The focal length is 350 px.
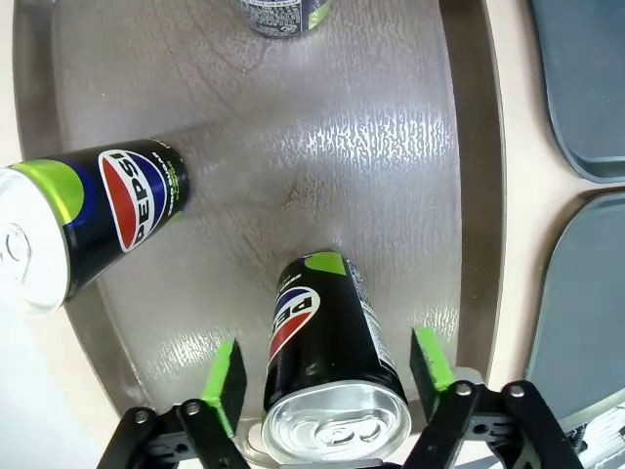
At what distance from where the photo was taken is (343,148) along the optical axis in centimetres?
19.3

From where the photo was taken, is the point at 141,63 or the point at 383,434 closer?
the point at 383,434

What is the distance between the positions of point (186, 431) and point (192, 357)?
0.16 metres

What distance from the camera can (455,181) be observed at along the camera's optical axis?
201mm

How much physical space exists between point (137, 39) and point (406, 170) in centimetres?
17.9

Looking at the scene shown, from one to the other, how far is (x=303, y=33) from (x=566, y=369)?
1.140ft

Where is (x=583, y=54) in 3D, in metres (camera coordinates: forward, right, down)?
(0.170, 0.190, -0.130)

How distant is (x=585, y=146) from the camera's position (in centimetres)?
19.2

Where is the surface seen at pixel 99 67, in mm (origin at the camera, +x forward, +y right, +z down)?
(173, -131, -106)

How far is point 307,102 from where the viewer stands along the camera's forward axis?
18.4cm

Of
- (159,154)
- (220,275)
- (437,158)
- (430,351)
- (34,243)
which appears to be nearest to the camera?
(34,243)

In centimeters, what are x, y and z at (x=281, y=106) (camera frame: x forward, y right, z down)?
(18.5, -1.7, -7.3)

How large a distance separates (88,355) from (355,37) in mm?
273

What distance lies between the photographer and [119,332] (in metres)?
0.23

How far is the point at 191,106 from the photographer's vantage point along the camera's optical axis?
0.18 m

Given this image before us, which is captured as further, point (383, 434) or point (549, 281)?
point (549, 281)

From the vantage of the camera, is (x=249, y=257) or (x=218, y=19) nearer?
(x=218, y=19)

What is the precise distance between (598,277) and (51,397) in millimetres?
523

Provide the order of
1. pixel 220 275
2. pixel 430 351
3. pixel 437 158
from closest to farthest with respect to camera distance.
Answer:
pixel 430 351
pixel 437 158
pixel 220 275

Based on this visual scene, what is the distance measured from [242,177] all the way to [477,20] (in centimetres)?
16.2

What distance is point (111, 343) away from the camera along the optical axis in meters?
0.23

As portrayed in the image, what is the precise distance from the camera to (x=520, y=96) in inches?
7.26

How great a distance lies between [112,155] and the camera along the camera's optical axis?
0.13m
